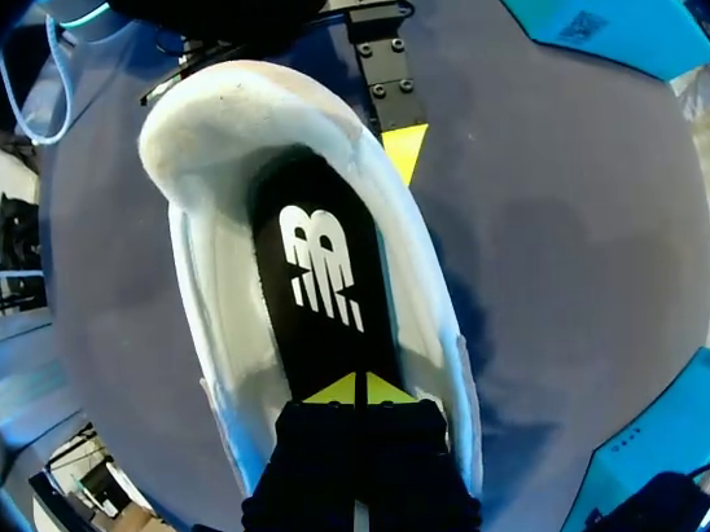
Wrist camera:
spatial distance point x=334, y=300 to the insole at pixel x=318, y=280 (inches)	0.4
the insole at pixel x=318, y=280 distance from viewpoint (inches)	4.4
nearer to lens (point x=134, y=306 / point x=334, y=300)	point x=334, y=300
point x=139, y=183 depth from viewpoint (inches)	6.5
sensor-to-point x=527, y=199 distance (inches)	5.8
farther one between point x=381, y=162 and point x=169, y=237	point x=169, y=237
